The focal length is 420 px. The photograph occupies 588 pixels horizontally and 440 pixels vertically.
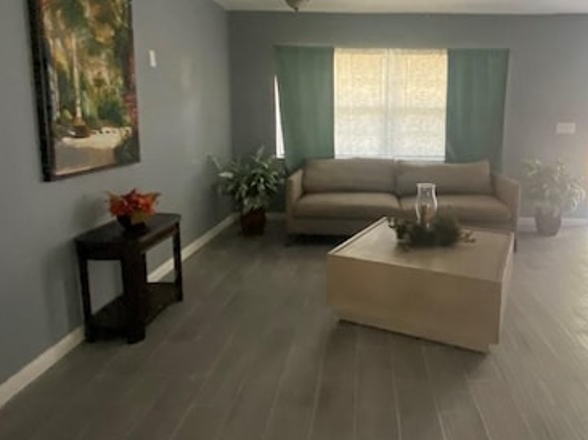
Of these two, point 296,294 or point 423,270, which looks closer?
point 423,270

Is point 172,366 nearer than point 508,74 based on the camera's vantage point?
Yes

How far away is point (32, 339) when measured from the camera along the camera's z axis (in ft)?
7.74

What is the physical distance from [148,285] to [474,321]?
203cm

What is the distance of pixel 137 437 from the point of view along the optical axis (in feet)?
6.34

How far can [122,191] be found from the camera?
9.74ft

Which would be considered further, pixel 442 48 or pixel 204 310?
pixel 442 48

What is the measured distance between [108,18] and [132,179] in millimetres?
1012

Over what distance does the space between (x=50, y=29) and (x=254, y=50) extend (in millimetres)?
2853

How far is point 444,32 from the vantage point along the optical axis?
14.3 feet

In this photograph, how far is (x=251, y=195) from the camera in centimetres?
441

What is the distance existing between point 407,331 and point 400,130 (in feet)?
9.37

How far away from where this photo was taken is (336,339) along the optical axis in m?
2.54

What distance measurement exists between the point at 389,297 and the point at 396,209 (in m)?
1.58

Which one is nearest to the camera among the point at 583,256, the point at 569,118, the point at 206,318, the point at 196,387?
the point at 196,387

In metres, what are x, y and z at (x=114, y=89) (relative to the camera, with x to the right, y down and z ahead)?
(-1.05, -0.81, 2.71)

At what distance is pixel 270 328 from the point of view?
8.92 ft

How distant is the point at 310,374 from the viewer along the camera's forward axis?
2.23 meters

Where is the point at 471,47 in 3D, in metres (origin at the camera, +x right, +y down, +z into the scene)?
(1.99, -1.93, 4.30)

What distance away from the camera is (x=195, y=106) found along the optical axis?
3966 millimetres

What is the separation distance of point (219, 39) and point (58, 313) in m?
3.14

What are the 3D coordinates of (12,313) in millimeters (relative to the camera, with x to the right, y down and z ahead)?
(-1232, 400, 2219)

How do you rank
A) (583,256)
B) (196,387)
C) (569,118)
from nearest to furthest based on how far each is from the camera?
(196,387) < (583,256) < (569,118)
